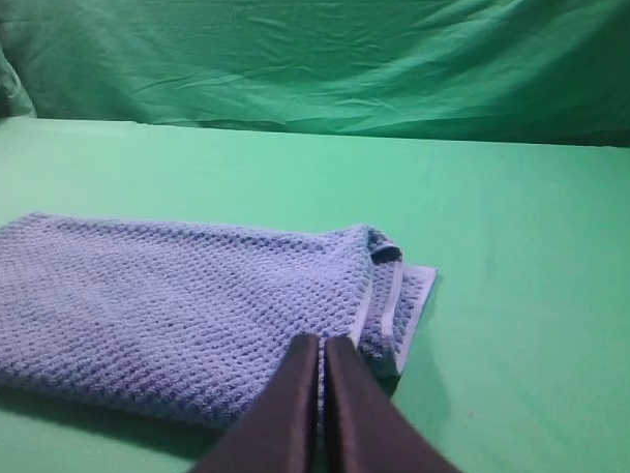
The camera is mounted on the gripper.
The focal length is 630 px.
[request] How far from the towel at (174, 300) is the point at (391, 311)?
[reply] 15.3 cm.
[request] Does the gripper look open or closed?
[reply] The gripper looks closed, or very nearly so, with its two tips right next to each other.
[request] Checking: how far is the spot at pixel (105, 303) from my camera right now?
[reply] 44.1 cm.
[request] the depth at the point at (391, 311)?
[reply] 40.7 cm.
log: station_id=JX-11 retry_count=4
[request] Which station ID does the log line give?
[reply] The station ID is JX-11.
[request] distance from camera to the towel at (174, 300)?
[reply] 44.1 cm.
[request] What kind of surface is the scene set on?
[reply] It is a plain, flat green surface.
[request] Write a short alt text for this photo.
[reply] A robot gripper reaches toward a loosely folded piece of cloth.
